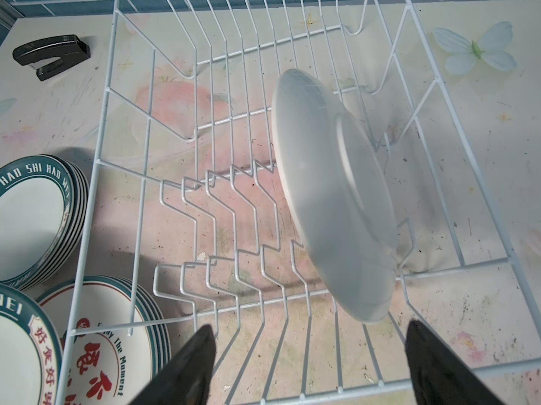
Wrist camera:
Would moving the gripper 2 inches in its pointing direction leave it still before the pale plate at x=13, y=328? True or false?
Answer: True
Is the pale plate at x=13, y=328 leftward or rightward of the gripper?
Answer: Left
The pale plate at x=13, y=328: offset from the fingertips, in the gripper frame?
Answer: Left: 10.6 inches, down: 4.7 inches, forward: 3.7 inches
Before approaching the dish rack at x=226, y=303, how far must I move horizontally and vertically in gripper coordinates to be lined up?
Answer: Left: 3.7 inches, down: 6.1 inches
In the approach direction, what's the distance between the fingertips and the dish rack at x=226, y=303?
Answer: 5.9 inches
